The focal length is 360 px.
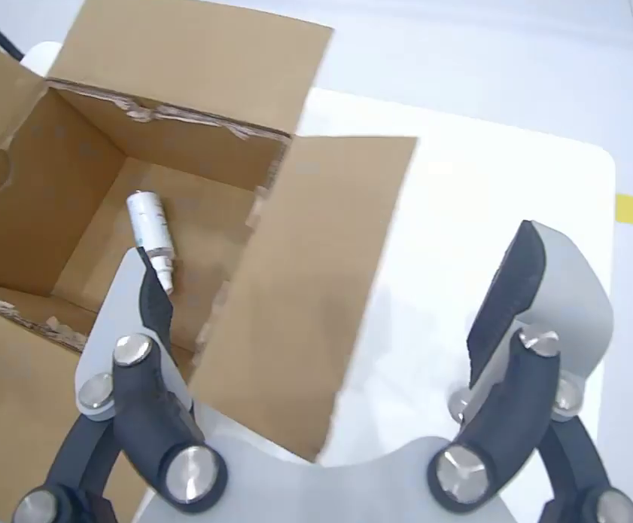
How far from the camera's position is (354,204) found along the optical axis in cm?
26.2

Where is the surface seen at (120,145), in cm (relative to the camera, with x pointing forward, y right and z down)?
(48.2, -26.5, -15.2)

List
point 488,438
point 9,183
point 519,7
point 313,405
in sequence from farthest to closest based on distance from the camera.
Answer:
point 519,7
point 9,183
point 313,405
point 488,438

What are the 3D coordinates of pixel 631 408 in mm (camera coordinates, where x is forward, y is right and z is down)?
(861, 767, 368)

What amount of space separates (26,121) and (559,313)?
50.8cm

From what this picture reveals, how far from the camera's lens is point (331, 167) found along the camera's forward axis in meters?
0.29

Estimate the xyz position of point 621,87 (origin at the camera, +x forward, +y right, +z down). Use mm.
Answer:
(1100, 1076, -595)

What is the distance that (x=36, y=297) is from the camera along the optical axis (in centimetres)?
45.4

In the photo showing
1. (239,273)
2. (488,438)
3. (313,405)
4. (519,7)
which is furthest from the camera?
(519,7)

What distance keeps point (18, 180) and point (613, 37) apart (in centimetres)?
180.8

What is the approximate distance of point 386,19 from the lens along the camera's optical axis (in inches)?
51.03

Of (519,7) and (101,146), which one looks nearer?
(101,146)

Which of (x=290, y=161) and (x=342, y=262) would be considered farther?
(x=290, y=161)

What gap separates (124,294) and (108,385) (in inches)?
0.91

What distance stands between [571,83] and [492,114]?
0.34 meters

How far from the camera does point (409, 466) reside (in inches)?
2.54

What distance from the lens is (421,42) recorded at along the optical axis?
4.096ft

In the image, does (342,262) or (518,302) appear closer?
(518,302)

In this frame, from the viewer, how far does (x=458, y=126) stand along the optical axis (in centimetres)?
47.6

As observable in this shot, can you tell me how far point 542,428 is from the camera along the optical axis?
0.232ft

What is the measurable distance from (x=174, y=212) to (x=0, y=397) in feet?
0.86

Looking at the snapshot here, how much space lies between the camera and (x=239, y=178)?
1.496 ft

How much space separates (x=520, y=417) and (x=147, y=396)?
0.232ft
